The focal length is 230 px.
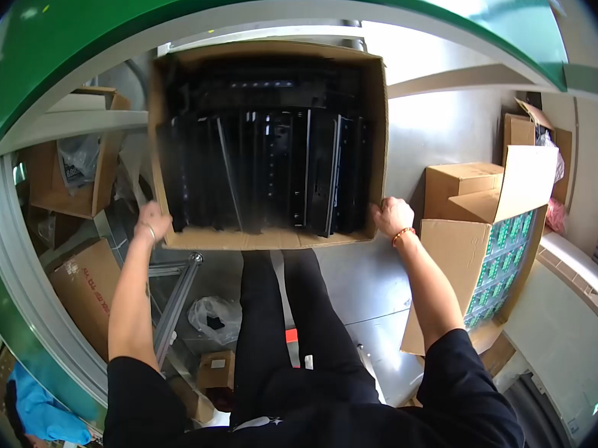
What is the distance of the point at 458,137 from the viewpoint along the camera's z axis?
92.9cm

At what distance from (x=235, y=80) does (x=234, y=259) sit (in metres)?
0.786

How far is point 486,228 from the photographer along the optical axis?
0.539 metres

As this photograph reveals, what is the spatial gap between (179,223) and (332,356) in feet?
1.586

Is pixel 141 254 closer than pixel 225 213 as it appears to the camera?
Yes

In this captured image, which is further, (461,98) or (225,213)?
(461,98)

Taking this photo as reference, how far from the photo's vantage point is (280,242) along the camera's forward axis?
492 mm

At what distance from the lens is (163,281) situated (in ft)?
3.592

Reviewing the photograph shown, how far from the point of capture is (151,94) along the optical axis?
0.339 meters

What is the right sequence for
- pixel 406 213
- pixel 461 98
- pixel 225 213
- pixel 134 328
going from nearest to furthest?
pixel 134 328 → pixel 406 213 → pixel 225 213 → pixel 461 98

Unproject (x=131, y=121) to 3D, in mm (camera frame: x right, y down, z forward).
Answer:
(-389, -239, 401)

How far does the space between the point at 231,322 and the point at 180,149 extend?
90.8 cm

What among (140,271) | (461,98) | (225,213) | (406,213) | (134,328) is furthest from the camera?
(461,98)

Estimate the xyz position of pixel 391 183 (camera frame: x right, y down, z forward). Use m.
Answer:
(0.408, -0.178, 0.960)

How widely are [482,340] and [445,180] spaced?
0.948 meters

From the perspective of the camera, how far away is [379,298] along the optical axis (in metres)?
1.278

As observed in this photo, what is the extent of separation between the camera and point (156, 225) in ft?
1.220

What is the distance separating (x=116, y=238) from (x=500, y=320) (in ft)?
6.187

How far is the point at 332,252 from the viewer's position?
111.1 centimetres

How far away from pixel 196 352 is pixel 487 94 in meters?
2.334

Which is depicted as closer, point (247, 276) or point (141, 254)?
point (141, 254)

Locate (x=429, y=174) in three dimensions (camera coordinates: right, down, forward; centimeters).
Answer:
(61.0, -23.1, 95.6)

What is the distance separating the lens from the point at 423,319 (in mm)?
338
